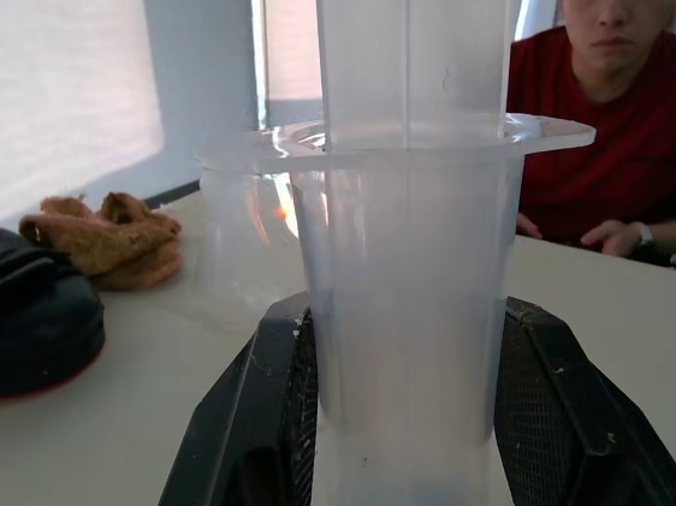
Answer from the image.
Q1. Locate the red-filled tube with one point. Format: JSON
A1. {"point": null}

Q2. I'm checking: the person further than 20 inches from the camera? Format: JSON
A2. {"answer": true}

